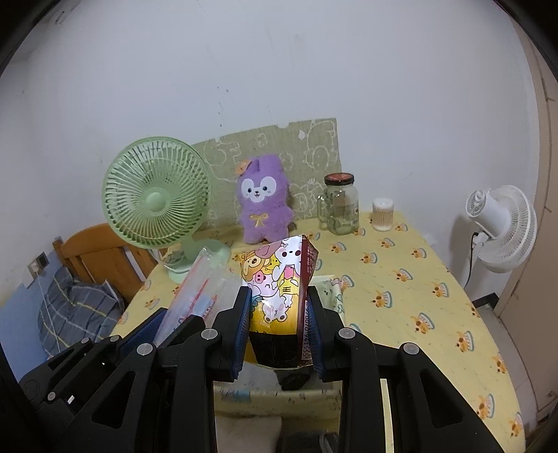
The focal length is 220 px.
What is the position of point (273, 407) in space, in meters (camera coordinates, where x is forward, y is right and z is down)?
(0.151, -0.004, 0.154)

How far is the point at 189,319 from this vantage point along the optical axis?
118 millimetres

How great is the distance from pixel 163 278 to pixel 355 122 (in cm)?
64.4

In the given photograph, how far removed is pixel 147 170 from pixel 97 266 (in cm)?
85.2

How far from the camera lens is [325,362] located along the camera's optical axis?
0.068 meters

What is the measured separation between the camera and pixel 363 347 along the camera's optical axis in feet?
0.226

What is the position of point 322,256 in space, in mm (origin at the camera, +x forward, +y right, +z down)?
(456, 96, 40)

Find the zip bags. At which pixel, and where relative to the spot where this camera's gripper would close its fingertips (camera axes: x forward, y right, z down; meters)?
(199,289), offset (0.010, -0.055, -0.001)

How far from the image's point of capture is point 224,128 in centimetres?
51.4

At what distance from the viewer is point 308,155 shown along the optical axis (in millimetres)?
540

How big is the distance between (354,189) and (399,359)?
0.458m

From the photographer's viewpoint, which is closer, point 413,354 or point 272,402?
point 413,354

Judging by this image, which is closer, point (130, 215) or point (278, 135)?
point (130, 215)

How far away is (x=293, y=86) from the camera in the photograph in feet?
1.467

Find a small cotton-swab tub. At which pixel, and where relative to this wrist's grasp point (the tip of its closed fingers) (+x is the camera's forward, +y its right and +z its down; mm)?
(383, 214), offset (348, 256, -96)

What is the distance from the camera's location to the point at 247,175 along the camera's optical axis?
1.723 feet

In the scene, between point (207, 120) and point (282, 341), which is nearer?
point (282, 341)

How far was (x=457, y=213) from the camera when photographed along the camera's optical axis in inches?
22.47

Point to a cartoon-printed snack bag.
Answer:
(279,279)

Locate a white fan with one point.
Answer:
[502, 226]

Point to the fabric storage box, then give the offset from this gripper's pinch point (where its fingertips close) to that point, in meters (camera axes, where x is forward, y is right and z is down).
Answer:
(335, 293), offset (0.105, 0.065, 0.026)

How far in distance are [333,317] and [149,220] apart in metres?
0.355
